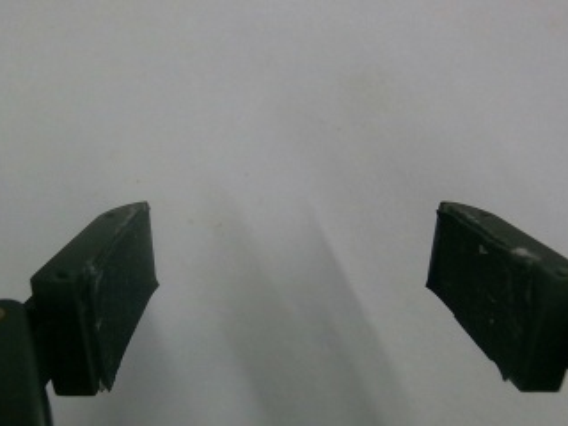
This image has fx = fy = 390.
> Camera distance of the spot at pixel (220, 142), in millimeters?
I'd say 151 millimeters.
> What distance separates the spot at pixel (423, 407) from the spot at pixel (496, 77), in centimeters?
Looks like 15.1 centimeters.
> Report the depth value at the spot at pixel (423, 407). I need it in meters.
About 0.128 meters from the camera.
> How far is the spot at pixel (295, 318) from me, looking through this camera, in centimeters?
13.2 centimeters, roughly.
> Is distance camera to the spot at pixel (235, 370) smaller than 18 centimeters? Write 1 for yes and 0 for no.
1
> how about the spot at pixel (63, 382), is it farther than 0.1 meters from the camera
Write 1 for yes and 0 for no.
0
